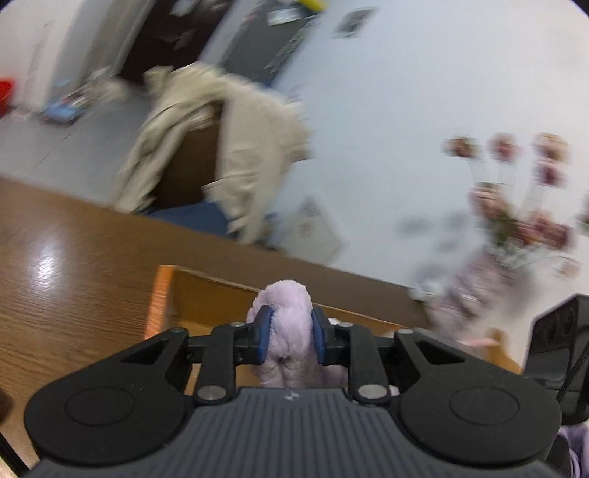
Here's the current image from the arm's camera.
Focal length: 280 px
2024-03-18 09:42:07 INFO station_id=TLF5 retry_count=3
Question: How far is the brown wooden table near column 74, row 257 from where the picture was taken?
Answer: 229 mm

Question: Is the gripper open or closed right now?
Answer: Closed around a fluffy object

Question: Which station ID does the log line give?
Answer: The station ID is TLF5.

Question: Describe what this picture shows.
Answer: A black gripper holds a pale pinkish-lilac fluffy object by an open cardboard box on a brown table, with a cream garment draped over a chair and some flowers blurred in the background.

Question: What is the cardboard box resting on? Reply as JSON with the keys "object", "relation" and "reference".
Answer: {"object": "cardboard box", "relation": "on", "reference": "brown table"}

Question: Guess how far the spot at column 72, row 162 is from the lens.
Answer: 1344 mm

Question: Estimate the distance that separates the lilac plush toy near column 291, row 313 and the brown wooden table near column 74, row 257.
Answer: 259 mm

